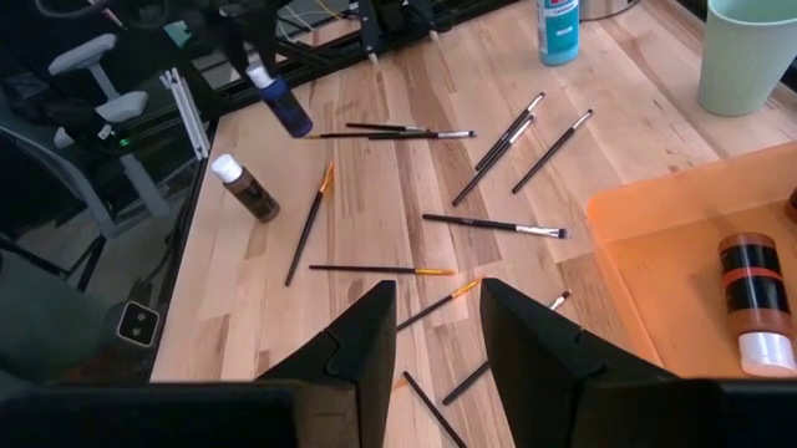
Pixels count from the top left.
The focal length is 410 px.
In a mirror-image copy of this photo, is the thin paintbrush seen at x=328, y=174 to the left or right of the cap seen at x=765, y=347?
Right.

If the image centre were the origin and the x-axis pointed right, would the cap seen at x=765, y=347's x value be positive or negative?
Positive.

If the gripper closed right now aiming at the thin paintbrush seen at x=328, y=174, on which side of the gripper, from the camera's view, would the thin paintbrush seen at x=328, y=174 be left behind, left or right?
Left.

